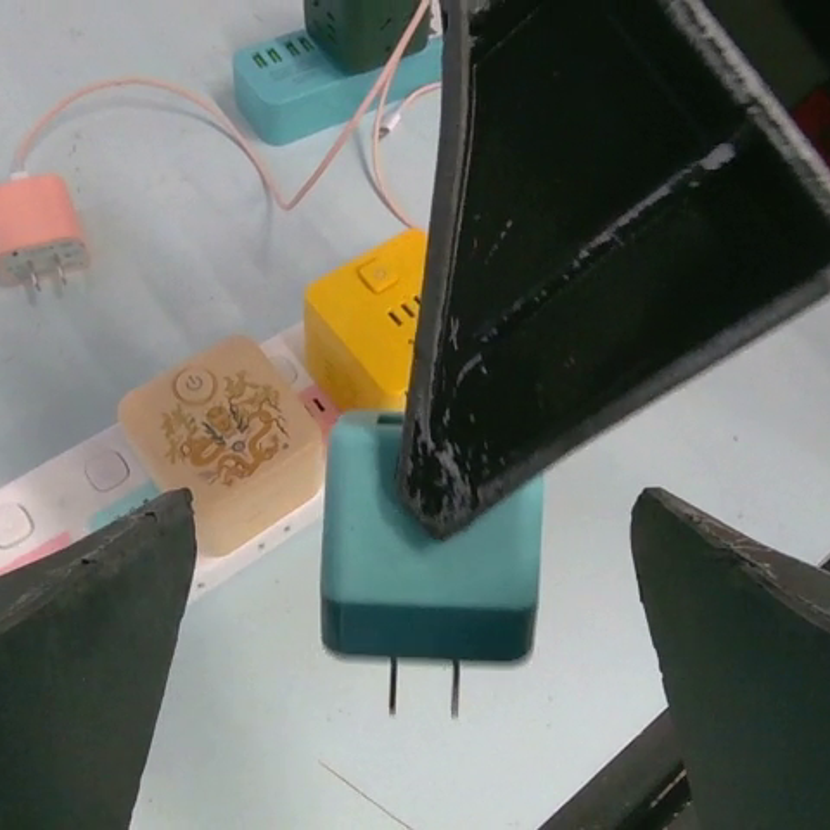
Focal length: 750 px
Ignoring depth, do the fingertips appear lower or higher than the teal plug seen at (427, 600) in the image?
In the image, the fingertips appear higher than the teal plug seen at (427, 600).
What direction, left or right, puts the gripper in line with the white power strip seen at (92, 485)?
Looks like left.
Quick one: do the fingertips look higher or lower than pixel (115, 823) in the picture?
The fingertips are higher in the picture.
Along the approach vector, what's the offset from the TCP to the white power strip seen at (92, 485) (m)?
0.094 meters.
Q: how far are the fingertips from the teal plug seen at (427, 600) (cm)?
Around 2.0 centimeters, I'd say.
